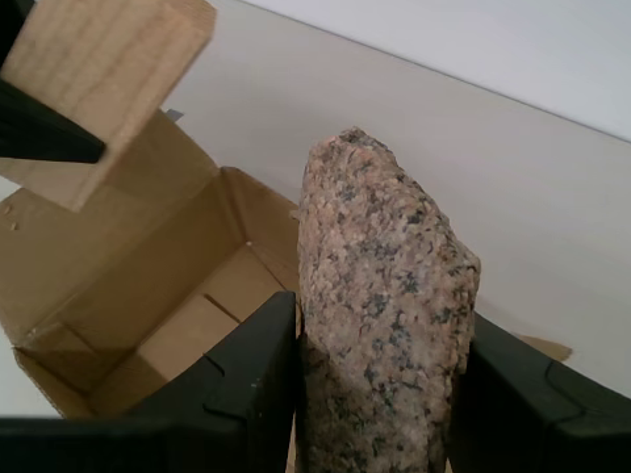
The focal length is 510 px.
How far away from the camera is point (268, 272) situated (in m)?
0.46

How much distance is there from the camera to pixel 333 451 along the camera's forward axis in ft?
0.26

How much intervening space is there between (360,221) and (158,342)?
39.0 centimetres

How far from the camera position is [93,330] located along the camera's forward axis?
1.259ft

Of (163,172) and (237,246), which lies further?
(237,246)

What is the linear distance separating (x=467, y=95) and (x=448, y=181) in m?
0.13

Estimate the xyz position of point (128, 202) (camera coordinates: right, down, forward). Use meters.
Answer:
(-0.133, -0.024, 0.364)

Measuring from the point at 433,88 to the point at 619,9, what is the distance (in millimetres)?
206

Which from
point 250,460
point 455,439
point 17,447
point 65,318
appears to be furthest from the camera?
point 65,318

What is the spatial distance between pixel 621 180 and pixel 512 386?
0.50 metres

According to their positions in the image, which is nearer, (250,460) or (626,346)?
(250,460)

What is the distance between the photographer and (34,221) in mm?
328

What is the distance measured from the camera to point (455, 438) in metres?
0.09

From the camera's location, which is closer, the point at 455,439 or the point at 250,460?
the point at 250,460

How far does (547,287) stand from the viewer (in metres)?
0.43

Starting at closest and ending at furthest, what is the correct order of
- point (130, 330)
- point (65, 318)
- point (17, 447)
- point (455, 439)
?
point (17, 447) < point (455, 439) < point (65, 318) < point (130, 330)

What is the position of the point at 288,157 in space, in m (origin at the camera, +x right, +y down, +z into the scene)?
(-0.029, -0.087, 0.553)

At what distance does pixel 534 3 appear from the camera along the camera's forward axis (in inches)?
18.50

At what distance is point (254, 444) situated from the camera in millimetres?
63

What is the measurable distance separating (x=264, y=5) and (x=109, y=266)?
0.51 meters

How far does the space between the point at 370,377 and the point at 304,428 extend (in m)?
0.02

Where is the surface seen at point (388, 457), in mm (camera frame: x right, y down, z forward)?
(11, 32, 75)

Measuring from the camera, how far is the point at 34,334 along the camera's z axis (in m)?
0.34
